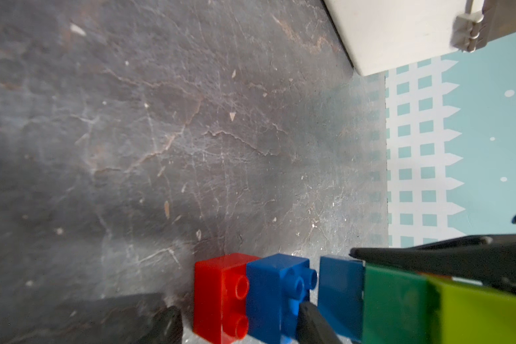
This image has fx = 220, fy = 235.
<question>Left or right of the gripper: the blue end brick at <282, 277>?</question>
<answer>My answer: right.</answer>
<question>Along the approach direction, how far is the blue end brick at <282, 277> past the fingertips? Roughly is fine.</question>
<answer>Roughly 1 centimeter ahead of the tips.</answer>
